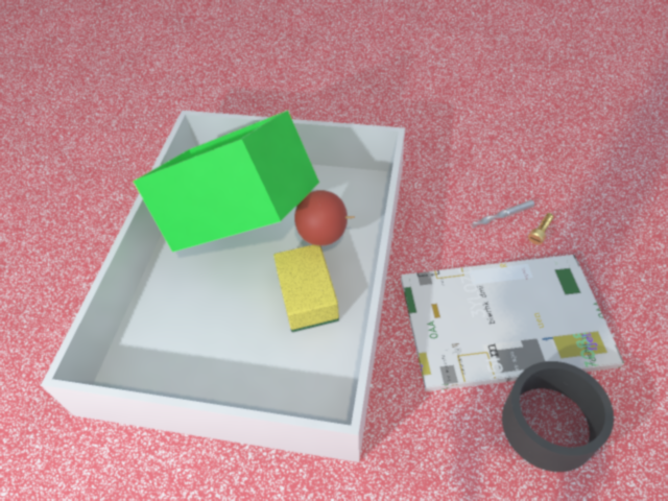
spatial distance the bin at (230,184) to the book at (505,321)	0.330 metres
more distant of the bin at (230,184) / the spot at (218,18)	the spot at (218,18)
the book at (505,321) z-depth	0.628 metres
the spot at (189,302) z distance from camera	0.672 metres
camera-to-spot at (56,470) distance	0.563 metres
